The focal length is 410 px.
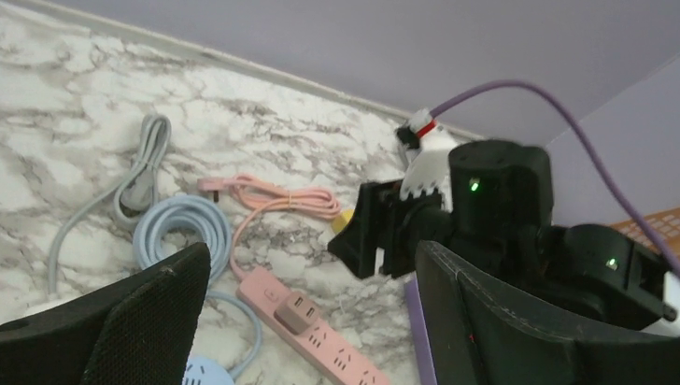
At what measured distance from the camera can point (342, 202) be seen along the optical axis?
0.67 meters

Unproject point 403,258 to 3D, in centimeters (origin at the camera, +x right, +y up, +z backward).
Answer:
(6.3, -6.5, -39.9)

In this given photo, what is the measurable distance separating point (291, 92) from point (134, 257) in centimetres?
40.3

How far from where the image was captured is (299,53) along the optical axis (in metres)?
0.73

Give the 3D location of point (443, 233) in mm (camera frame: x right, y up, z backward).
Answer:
(90, -36, -356)

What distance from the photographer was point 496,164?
289mm

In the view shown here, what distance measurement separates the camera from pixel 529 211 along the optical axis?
291 millimetres

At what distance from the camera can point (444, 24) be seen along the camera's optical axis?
2.319ft

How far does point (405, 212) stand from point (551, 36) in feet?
1.88

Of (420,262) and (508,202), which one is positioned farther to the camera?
(508,202)

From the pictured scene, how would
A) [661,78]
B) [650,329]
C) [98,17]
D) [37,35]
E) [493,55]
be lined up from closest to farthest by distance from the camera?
[650,329], [37,35], [98,17], [493,55], [661,78]

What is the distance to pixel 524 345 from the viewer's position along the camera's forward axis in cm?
7.0

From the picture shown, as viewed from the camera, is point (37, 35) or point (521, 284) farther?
point (37, 35)

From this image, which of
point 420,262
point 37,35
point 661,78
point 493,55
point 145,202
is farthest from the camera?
point 661,78

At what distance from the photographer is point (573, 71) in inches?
32.63

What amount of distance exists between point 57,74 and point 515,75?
0.80 m

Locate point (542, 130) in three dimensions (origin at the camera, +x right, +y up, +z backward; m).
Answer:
(0.489, 0.150, -0.986)

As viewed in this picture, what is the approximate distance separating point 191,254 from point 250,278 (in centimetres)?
38.8

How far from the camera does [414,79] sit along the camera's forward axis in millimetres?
810

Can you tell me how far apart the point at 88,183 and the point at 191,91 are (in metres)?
0.22

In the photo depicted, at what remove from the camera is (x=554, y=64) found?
0.81 m

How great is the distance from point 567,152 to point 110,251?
985 mm

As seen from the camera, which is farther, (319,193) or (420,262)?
(319,193)
